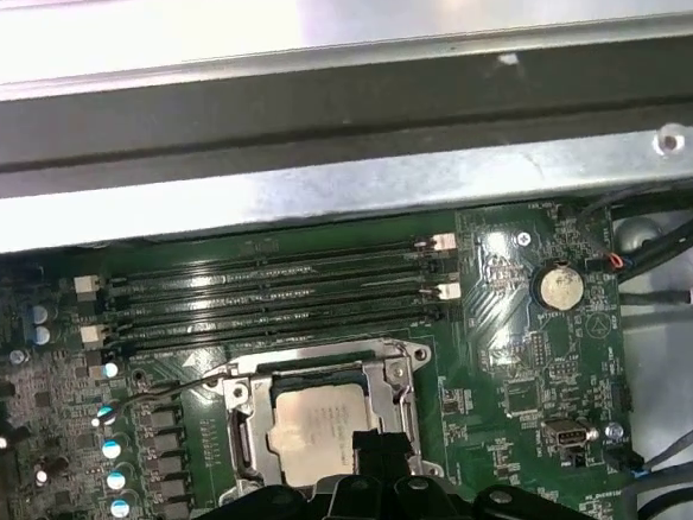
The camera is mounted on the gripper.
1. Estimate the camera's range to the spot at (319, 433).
20.6 cm
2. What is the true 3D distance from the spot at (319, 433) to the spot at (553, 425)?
10.9 cm
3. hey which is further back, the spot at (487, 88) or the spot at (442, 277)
the spot at (442, 277)
